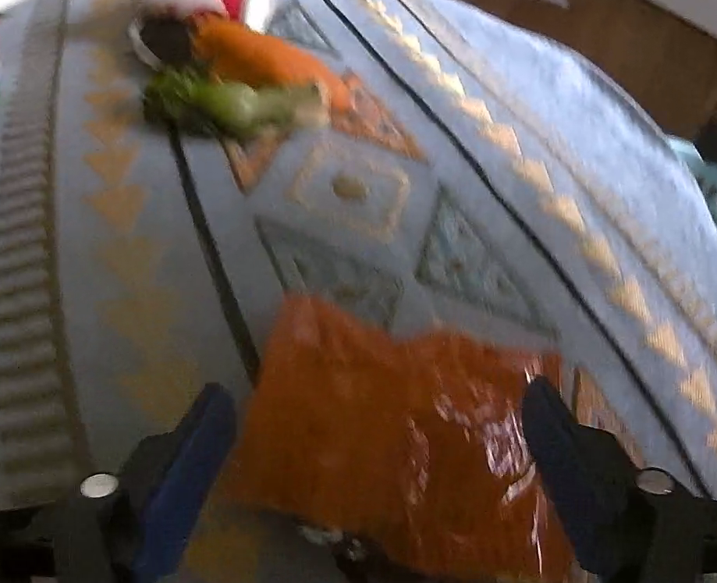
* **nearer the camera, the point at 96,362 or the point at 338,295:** point at 96,362
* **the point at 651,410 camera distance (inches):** 6.3
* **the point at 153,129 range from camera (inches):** 7.8
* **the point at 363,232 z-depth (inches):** 7.4
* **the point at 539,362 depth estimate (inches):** 6.4
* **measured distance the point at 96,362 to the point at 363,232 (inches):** 4.3
